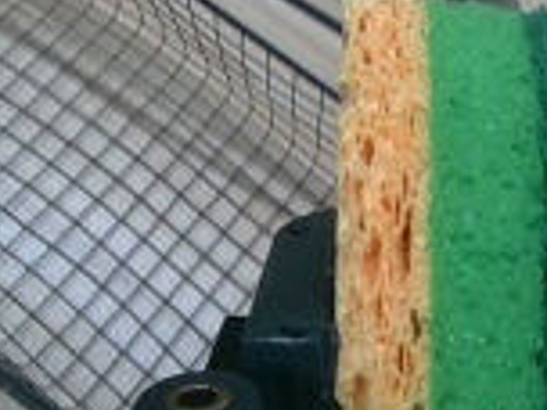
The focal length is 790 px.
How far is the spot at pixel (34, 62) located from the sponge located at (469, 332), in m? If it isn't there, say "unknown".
0.329 m
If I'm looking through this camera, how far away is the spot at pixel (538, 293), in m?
0.071 m
